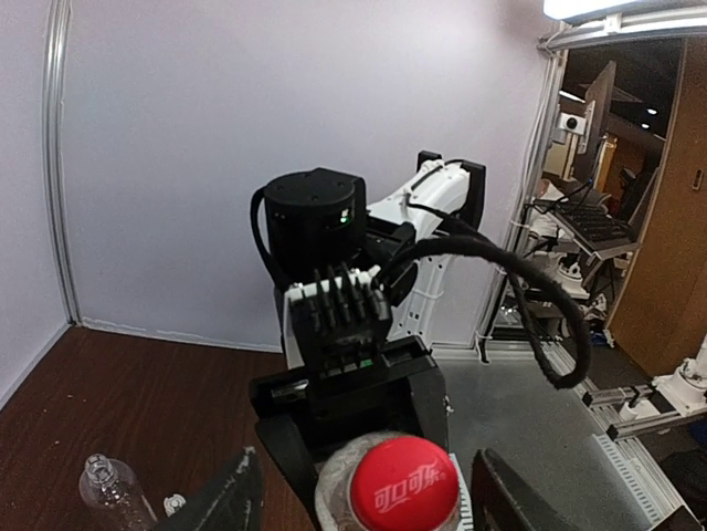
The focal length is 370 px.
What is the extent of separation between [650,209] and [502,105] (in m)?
2.525

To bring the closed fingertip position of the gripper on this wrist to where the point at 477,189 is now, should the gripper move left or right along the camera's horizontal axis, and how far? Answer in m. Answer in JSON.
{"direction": "right", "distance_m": 0.149}

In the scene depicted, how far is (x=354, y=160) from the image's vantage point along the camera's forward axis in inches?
26.92

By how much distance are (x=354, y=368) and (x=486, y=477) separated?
109mm

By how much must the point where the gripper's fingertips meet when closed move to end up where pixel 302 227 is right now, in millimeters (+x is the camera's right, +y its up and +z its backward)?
(-36, 80, -113)

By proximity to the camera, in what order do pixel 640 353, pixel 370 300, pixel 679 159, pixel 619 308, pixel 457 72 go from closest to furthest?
pixel 370 300 → pixel 457 72 → pixel 679 159 → pixel 640 353 → pixel 619 308

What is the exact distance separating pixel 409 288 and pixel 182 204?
57.2 cm

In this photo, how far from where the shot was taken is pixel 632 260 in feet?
8.116

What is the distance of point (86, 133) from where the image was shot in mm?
593

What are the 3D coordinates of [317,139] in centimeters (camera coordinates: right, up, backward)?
(-8.6, 25.3, -66.1)

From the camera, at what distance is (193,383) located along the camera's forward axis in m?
0.635

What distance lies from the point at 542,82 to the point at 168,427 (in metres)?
0.957

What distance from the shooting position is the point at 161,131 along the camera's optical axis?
619 millimetres

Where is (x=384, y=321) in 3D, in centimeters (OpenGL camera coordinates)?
(0.8, -1.6, -13.2)

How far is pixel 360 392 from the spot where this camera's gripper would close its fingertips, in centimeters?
8.6

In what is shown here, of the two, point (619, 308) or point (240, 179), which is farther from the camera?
point (619, 308)

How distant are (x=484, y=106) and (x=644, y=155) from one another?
4071 mm

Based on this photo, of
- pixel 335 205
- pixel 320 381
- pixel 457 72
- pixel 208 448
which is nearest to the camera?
pixel 320 381

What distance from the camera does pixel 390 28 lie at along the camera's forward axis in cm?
58.1

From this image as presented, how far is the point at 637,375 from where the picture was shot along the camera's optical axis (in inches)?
83.02

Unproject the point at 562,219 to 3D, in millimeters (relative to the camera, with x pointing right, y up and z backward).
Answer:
(396, 111, -662)

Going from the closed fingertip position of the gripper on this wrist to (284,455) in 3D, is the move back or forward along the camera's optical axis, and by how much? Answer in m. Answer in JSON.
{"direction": "forward", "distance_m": 0.064}

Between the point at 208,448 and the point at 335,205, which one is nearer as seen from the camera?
the point at 335,205

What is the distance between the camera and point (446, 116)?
0.660 m

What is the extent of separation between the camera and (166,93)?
0.590 metres

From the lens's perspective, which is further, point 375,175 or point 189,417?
point 375,175

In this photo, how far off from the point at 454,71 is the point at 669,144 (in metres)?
2.585
